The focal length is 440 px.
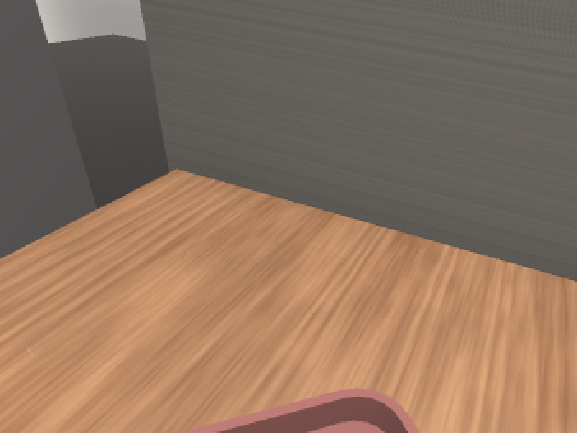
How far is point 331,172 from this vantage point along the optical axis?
1.491 feet

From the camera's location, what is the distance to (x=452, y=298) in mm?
349

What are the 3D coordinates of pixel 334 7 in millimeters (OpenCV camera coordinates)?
(42, -167, 389)

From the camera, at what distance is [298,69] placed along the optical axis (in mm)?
428

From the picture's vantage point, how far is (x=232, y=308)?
0.34m

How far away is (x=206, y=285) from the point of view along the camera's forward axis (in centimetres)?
36.5

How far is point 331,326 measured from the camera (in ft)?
1.05

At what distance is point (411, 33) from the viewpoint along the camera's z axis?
36.5 cm

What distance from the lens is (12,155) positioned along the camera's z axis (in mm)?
584

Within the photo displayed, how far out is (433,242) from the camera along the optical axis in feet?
1.40
